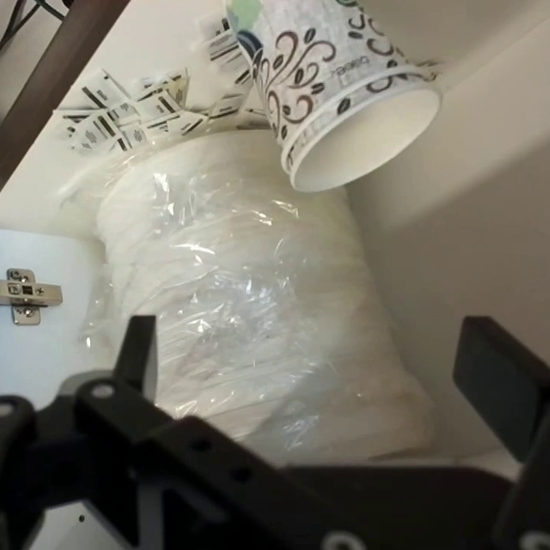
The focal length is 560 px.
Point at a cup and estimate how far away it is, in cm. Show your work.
Position in the image: (351, 101)
Endpoints: (262, 101), (399, 49)
Size in pixels = sqrt((399 - 262)^2 + (101 - 49)^2) = 147 px
Real size: about 7.1 cm
Depth = focal length * real size / size in pixels = 560 * 7.1 / 147 = 27.0 cm
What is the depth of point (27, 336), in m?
0.488
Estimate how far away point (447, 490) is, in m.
0.090
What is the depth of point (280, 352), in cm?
37.2
